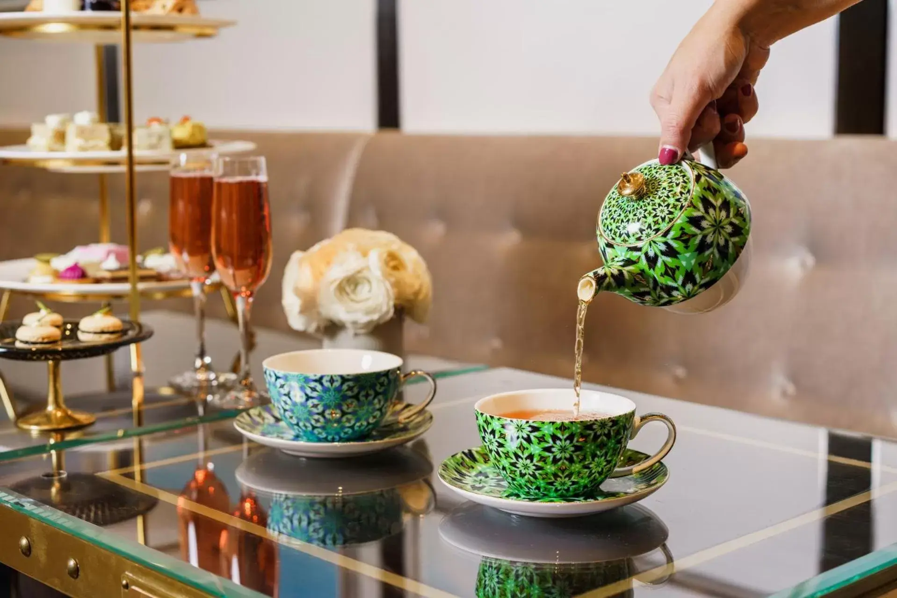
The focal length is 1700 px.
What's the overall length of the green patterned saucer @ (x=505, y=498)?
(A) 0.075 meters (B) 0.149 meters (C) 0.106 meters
B
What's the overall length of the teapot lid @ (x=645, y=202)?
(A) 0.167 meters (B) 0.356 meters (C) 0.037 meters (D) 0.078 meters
D
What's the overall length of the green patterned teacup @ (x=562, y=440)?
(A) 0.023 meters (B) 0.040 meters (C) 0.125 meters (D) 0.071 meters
C
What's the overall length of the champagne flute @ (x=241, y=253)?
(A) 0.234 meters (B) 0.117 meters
A
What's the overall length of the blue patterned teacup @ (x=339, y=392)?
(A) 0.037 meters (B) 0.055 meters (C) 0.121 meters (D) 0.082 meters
C
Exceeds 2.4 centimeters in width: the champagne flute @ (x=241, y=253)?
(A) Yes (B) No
A
